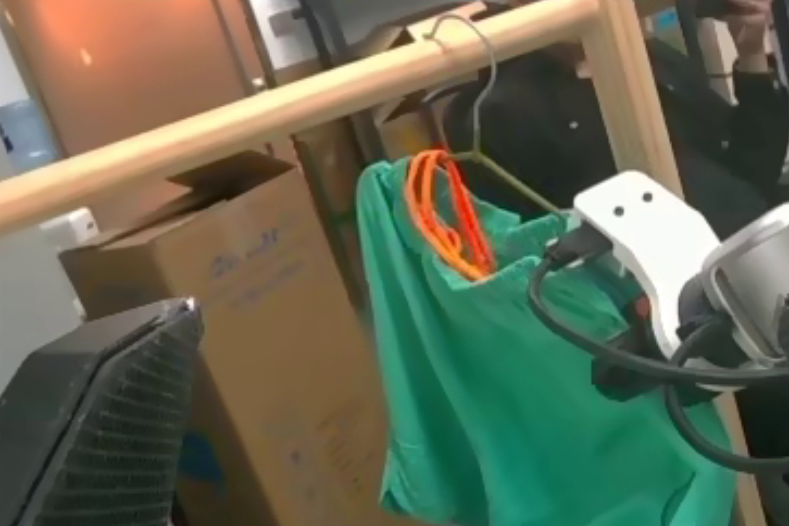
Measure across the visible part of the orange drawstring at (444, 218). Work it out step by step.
Real size ≈ 4.1 cm
Endpoints: (418, 229), (475, 207)
Size in pixels = √((475 − 418)² + (229 − 207)²) = 61 px
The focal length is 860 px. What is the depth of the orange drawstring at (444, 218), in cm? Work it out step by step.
Depth = focal length × real size / size in pixels = 860 × 4.1 / 61 = 57.8 cm
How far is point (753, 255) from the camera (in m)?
0.321
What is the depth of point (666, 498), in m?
0.533
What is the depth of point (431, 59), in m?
0.511
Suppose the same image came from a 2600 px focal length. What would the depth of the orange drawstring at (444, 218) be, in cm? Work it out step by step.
Depth = focal length × real size / size in pixels = 2600 × 4.1 / 61 = 174.8 cm
